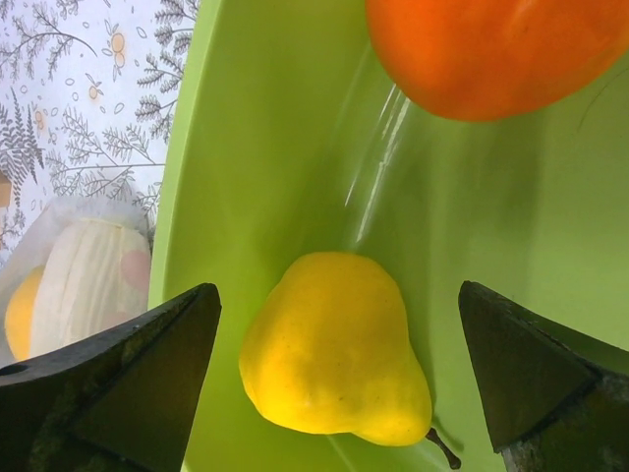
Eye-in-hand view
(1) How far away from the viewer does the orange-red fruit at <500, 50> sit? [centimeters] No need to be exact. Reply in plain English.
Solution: The distance from the camera to the orange-red fruit at <500, 50> is 10 centimeters.
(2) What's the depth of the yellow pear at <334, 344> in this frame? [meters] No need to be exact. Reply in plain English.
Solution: From where the picture was taken, the yellow pear at <334, 344> is about 0.14 meters away.
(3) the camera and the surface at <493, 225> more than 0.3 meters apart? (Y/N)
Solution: N
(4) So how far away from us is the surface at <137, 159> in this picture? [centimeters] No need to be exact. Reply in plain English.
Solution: The surface at <137, 159> lies at roughly 28 centimeters from the camera.
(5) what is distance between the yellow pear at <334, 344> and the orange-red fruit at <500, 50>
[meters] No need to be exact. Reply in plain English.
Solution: The distance of the yellow pear at <334, 344> from the orange-red fruit at <500, 50> is about 0.10 meters.
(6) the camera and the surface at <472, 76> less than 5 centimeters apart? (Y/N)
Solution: N
